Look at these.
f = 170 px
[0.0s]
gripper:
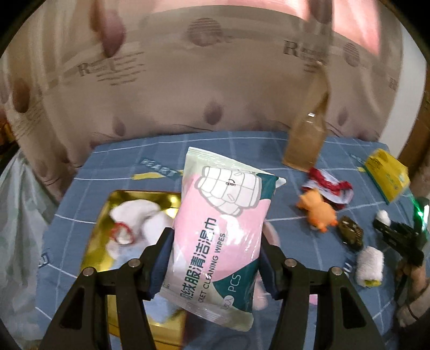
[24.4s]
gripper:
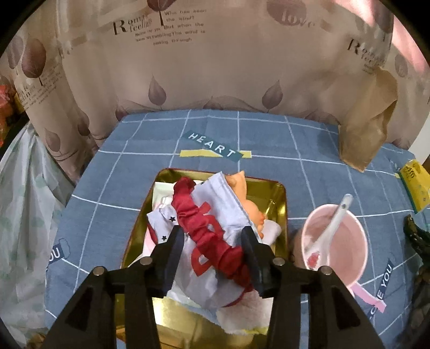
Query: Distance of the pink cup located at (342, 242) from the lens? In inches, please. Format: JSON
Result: {"value_in": 6}
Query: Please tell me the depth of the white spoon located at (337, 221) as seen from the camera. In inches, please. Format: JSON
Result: {"value_in": 6}
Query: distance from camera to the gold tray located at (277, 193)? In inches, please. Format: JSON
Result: {"value_in": 8}
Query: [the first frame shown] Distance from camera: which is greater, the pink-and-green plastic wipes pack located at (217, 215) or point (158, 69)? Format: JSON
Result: {"value": "point (158, 69)"}
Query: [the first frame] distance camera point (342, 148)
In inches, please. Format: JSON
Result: {"value_in": 16}
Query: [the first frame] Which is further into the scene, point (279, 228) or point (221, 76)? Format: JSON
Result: {"value": "point (221, 76)"}
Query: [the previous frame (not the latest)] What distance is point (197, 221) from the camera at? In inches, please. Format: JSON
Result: {"value_in": 4}
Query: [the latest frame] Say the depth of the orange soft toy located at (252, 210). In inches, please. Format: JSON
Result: {"value_in": 6}
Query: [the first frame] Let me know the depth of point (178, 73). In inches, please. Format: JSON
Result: {"value_in": 13}
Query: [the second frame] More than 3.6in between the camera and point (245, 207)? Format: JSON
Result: {"value": true}
